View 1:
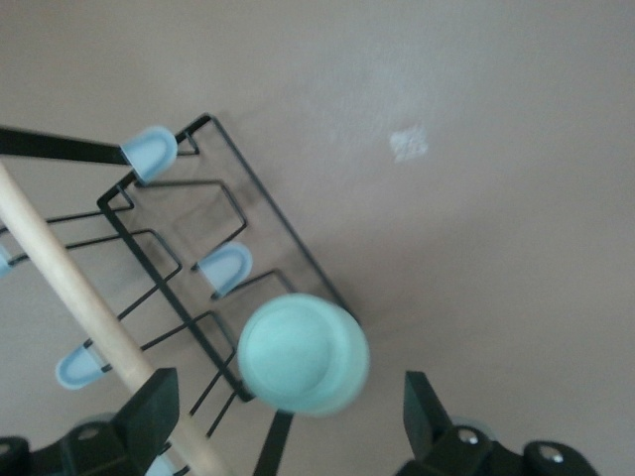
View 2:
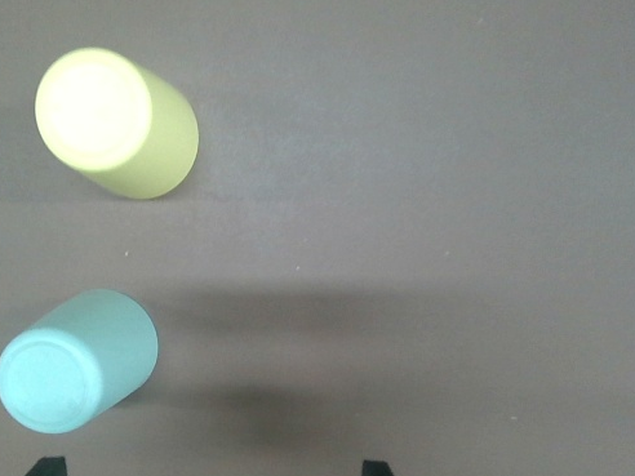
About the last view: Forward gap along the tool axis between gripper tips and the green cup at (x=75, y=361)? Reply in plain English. Around 87 millimetres to go.
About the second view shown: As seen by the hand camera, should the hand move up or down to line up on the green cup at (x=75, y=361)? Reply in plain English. Up from the camera's view.
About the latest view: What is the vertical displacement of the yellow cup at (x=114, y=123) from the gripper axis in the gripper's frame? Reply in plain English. You need 130 millimetres up.
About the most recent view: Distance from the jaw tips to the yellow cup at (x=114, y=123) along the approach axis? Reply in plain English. Roughly 86 millimetres.
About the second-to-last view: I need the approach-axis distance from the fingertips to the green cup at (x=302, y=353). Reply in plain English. Roughly 33 millimetres ahead of the tips.
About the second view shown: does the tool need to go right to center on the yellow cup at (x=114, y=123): Nope
